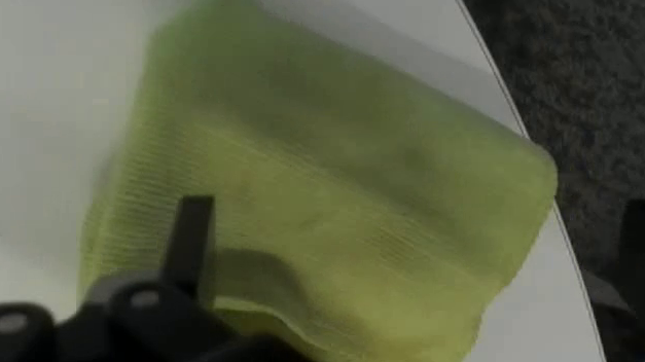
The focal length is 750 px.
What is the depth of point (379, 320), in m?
0.24
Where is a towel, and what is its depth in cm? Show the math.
Location: (381, 193)
Edge pixels: (127, 126), (517, 270)
Apparent size = sqrt((517 - 127)^2 + (270 - 126)^2) = 416 px
Actual size: about 13.0 cm
Distance from the camera = focal length * actual size / apparent size = 750 * 13.0 / 416 = 23.4 cm
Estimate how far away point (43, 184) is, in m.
0.23
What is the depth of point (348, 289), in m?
0.23
